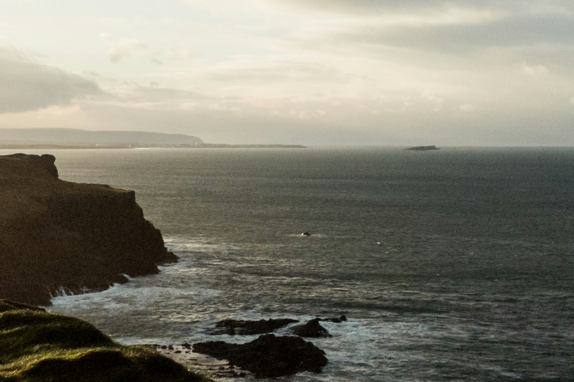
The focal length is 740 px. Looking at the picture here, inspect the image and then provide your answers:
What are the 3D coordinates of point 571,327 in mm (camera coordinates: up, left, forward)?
(-9695, -19530, 56487)

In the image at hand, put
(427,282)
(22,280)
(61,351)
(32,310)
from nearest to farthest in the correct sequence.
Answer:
(61,351) → (32,310) → (22,280) → (427,282)

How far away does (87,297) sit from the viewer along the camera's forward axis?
6022cm

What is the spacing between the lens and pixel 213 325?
5199 cm

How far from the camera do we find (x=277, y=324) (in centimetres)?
5182

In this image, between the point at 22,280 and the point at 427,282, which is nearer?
the point at 22,280

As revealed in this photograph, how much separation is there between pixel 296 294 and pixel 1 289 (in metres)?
24.5

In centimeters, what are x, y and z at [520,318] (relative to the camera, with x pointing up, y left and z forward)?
(-948, -1666, 5832)

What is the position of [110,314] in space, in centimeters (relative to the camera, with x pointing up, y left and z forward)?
(-943, 1335, 5422)

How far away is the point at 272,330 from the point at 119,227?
29458mm

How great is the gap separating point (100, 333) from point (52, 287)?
4895cm

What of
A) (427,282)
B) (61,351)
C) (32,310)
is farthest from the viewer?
(427,282)

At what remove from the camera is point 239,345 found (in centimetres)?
4538

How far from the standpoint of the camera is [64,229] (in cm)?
6994

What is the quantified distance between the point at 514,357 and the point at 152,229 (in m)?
41.9

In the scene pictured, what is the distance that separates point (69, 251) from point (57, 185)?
37.0ft

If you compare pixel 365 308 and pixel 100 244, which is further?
pixel 100 244

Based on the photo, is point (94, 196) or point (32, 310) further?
point (94, 196)

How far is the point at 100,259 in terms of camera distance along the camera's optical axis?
228 feet

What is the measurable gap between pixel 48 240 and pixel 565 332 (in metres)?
43.0

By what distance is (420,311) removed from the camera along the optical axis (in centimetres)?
5942

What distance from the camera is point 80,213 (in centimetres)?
7301

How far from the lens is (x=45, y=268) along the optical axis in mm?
62891
